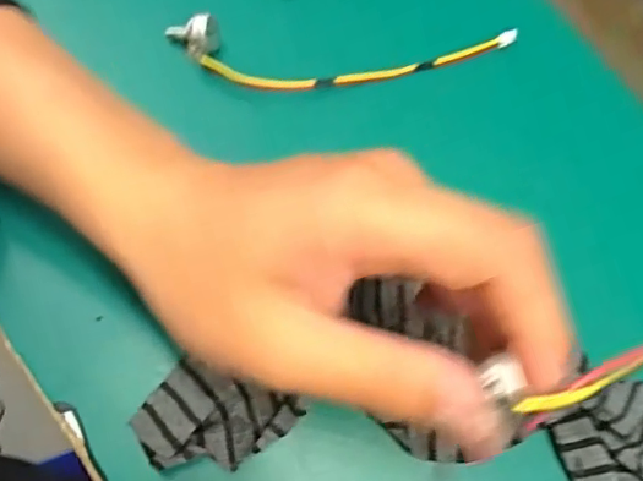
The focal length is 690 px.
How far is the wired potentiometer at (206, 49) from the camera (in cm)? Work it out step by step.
Endpoints: (166, 29), (509, 46)
Actual span: about 15.9 cm
Apparent span = sqrt((509 - 166)^2 + (46 - 29)^2) = 343 px
Depth = focal length * actual span / apparent span = 690 * 15.9 / 343 = 32.0 cm
